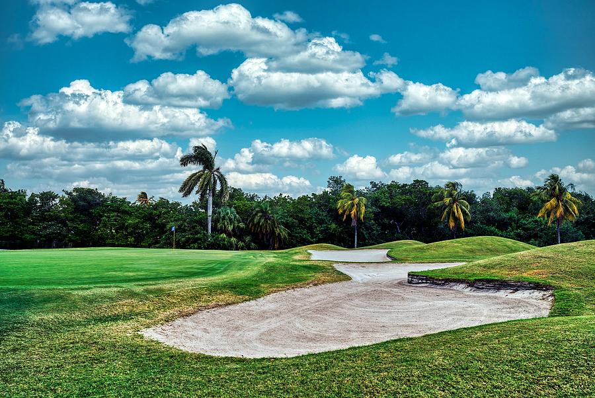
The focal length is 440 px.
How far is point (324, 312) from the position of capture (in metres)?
14.6

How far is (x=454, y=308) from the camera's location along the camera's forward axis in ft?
48.3

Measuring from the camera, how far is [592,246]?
2097cm

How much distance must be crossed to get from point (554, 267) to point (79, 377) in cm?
1833

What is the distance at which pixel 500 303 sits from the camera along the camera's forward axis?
15258mm

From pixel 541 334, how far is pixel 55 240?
6897 cm

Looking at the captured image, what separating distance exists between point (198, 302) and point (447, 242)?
3143cm

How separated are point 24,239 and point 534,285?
6669cm

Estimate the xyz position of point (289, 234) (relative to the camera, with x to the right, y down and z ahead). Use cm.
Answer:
(-125, 533, 6675)

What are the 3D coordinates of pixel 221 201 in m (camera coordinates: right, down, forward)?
(-10.43, 0.41, 61.00)

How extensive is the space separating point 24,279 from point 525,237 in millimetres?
65472

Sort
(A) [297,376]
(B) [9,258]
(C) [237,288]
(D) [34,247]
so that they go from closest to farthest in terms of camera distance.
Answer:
(A) [297,376], (C) [237,288], (B) [9,258], (D) [34,247]

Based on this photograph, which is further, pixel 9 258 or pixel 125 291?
pixel 9 258

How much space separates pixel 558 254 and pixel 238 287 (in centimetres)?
1484

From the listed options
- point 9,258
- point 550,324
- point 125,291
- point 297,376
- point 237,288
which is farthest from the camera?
point 9,258

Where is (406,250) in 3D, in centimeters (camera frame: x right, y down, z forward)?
(967, 453, 3912)

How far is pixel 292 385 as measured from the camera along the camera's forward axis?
22.5 feet

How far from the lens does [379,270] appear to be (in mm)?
26016

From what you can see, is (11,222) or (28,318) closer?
(28,318)

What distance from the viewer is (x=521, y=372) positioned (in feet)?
21.5

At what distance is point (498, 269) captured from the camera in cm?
1992

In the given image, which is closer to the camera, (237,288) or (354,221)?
(237,288)

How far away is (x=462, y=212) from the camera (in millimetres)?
66438
